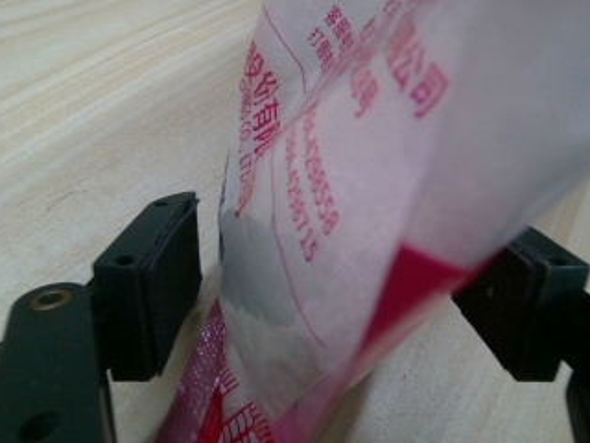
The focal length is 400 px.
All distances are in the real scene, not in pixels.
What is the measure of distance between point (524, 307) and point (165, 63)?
0.15 m

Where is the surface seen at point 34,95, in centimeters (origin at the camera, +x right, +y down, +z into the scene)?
(-8.9, -4.3, 13.5)

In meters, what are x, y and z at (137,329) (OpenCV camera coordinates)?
(-0.026, 0.018, 0.066)

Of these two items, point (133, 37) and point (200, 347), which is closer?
point (200, 347)

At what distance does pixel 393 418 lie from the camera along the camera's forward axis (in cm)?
10.4

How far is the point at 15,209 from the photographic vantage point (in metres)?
0.11

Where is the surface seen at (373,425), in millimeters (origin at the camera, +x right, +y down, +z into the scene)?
(20, 52, 102)

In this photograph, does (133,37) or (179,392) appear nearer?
(179,392)

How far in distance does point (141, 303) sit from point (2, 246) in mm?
66

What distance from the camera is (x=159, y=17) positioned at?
17.3cm

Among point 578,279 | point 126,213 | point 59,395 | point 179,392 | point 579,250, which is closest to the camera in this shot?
point 59,395

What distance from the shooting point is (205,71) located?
0.528 ft

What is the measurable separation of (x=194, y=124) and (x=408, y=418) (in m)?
0.12

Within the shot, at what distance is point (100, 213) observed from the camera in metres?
0.12

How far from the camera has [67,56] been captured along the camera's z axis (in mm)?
147

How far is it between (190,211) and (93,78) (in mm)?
89

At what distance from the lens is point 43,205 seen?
4.47 inches

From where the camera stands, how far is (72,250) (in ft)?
0.36

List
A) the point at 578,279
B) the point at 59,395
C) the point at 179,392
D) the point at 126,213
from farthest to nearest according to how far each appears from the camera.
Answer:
the point at 126,213 → the point at 179,392 → the point at 578,279 → the point at 59,395

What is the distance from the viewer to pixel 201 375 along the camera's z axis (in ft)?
0.28

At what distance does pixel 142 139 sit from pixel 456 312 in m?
0.12

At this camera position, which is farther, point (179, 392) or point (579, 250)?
point (579, 250)

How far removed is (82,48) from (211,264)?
0.351 ft
